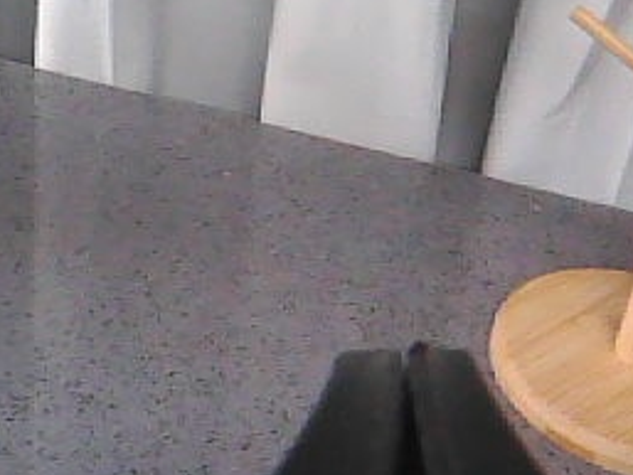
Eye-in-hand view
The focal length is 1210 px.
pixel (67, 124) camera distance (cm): 67.1
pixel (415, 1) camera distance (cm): 63.7
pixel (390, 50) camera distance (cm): 66.2
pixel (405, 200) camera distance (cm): 65.1
